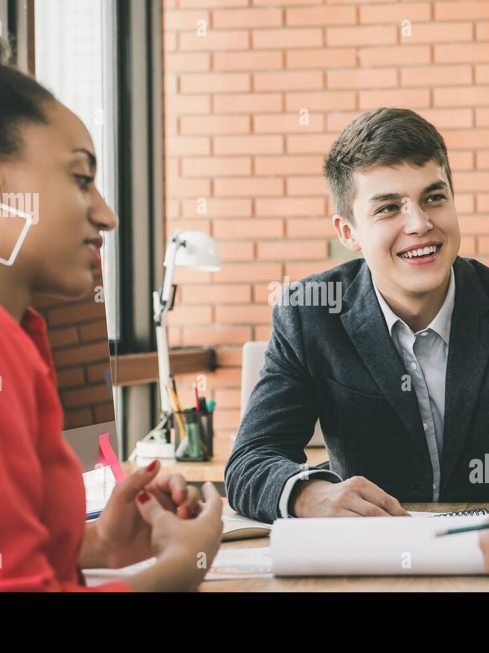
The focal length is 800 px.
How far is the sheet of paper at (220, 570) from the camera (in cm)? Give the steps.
Edge pixels: (83, 572), (271, 562)
True size: about 20.9 cm
Size in pixels = sqrt((271 - 83)^2 + (572 - 562)^2) = 188 px
Distance = focal length * true size / size in pixels = 800 * 20.9 / 188 = 88.9 cm
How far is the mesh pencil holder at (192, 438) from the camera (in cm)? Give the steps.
Edge pixels: (194, 407), (194, 462)
True size: about 13.9 cm
Size in pixels = 462 - 407 = 55 px
Distance = focal length * true size / size in pixels = 800 * 13.9 / 55 = 202.2 cm
